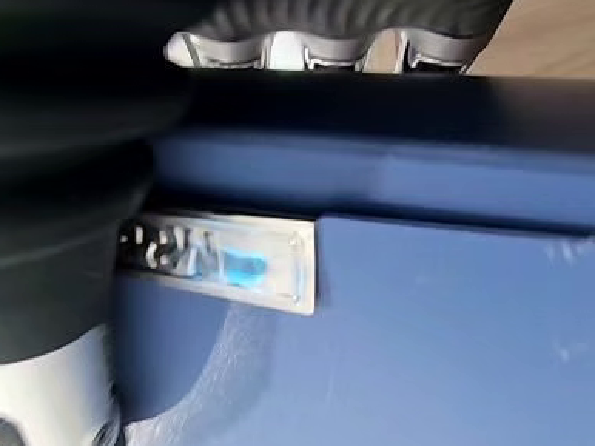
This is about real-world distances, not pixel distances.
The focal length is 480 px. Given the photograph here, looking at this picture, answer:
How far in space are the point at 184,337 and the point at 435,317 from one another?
51mm

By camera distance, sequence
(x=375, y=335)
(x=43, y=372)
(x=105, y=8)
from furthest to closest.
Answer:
(x=375, y=335) > (x=43, y=372) > (x=105, y=8)

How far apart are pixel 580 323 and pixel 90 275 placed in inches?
3.25

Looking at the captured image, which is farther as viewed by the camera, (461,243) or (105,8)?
(461,243)

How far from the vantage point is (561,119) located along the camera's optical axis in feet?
0.287

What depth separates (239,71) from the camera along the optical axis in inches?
3.63

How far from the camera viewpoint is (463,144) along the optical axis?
79 millimetres

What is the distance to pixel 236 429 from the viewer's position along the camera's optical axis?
113 millimetres

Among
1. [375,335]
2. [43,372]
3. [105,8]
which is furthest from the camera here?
[375,335]

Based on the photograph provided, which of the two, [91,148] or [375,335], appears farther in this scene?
[375,335]

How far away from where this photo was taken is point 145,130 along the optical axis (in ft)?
0.223

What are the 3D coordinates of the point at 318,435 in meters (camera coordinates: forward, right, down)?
(0.111, 0.005, 0.049)

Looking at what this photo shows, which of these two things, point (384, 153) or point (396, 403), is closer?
point (384, 153)

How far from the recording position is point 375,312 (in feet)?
0.314

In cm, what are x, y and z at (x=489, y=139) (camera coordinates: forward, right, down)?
(8.1, 2.8, -1.2)

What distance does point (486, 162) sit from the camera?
0.078 metres

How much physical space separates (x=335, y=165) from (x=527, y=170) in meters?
0.027

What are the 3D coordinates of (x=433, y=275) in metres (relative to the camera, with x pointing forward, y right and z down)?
(0.083, 0.022, 0.009)

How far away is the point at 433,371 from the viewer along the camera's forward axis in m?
0.100

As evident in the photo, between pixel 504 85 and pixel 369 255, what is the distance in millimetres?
43

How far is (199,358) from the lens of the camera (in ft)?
0.344

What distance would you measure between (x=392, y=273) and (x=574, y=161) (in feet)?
0.095

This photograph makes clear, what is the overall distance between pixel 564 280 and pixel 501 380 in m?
0.027
